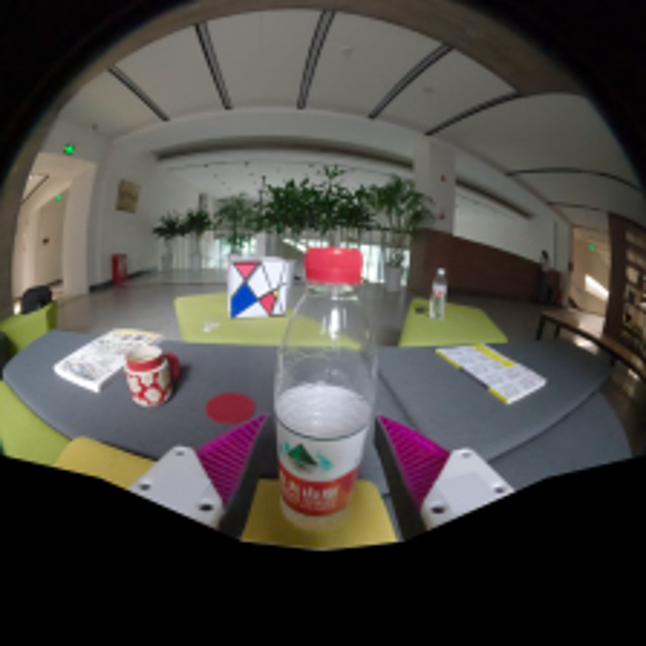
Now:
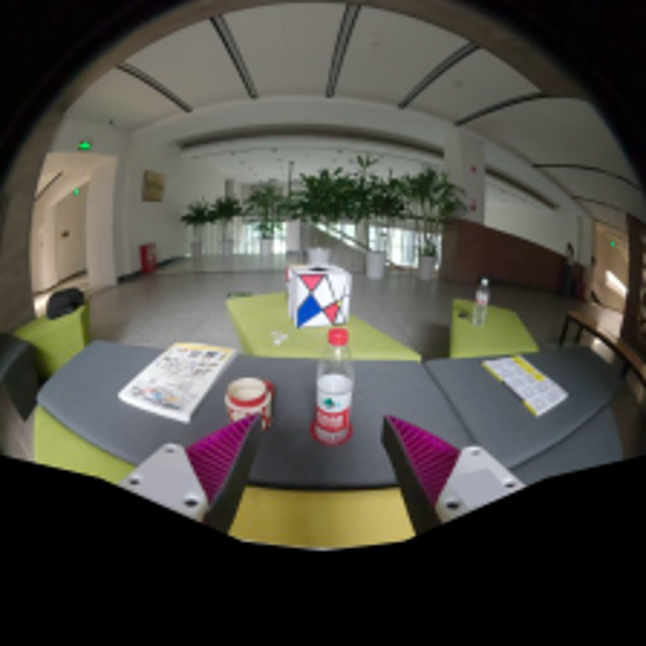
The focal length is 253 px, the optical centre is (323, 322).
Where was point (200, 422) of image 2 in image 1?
[110, 392]
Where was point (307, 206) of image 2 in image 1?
[272, 217]
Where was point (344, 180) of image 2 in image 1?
[310, 191]
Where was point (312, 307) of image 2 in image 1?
[247, 296]
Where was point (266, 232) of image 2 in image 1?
[235, 246]
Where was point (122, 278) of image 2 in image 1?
[93, 287]
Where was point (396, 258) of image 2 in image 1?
[364, 271]
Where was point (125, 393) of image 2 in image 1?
[58, 367]
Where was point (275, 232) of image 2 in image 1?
[244, 246]
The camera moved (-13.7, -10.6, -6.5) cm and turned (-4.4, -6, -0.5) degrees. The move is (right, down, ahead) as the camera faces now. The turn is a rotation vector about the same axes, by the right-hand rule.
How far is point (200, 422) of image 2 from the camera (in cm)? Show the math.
Same point in image 1: (110, 392)
Lens distortion: too large to triangulate
Depth by eye ≈ 47.7 cm
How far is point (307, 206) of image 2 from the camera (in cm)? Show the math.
Same point in image 1: (272, 217)
Lens distortion: too large to triangulate
Depth by eye ≈ 337.2 cm
